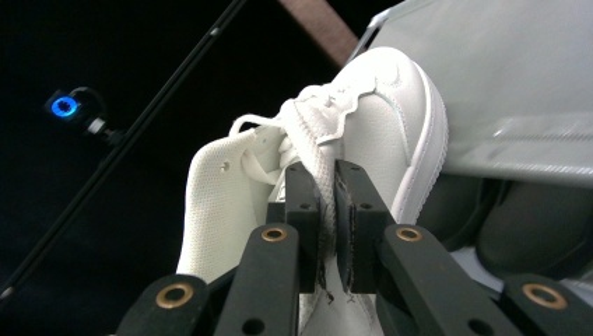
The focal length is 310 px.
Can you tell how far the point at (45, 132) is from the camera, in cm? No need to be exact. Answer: 94 centimetres
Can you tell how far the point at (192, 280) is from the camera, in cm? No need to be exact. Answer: 6 centimetres
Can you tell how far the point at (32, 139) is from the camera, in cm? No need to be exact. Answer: 93 centimetres
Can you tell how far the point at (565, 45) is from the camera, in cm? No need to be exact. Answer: 20 centimetres
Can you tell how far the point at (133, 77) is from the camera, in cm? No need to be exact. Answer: 102 centimetres
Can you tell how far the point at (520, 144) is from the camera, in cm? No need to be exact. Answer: 18 centimetres
